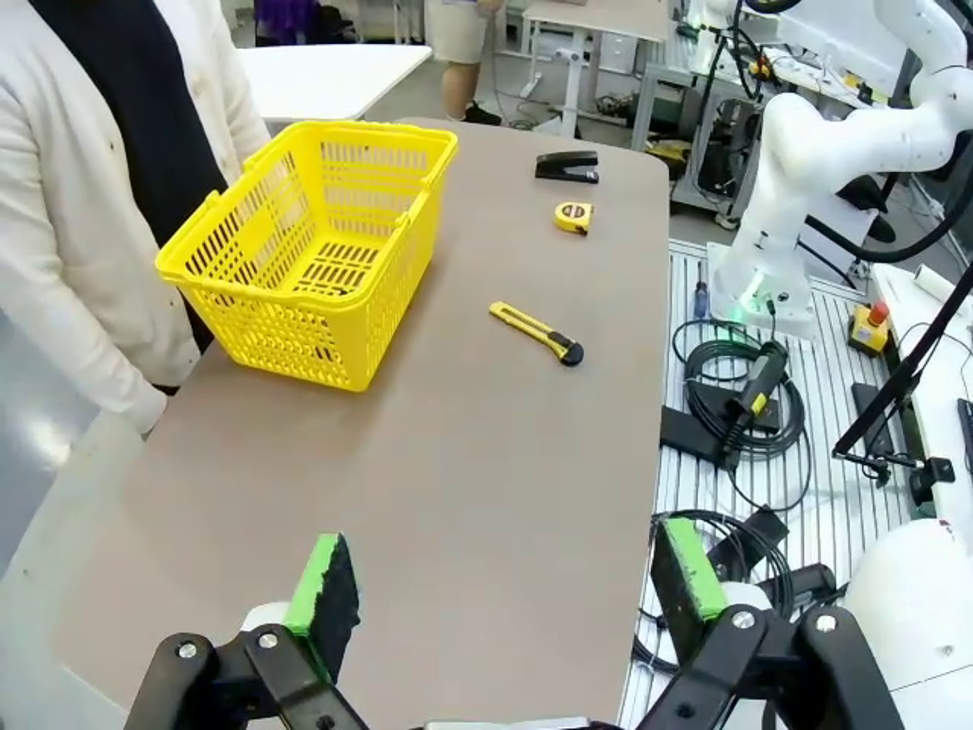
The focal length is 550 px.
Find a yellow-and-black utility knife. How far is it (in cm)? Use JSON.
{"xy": [569, 350], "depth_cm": 68.9}
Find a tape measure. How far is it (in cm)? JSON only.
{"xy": [572, 216], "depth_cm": 86.1}
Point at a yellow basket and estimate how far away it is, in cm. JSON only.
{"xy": [301, 262], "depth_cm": 78.2}
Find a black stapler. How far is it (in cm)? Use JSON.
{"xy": [558, 166], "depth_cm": 95.9}
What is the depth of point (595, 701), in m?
0.44
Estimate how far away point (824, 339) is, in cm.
93.7
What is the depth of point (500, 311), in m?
0.74
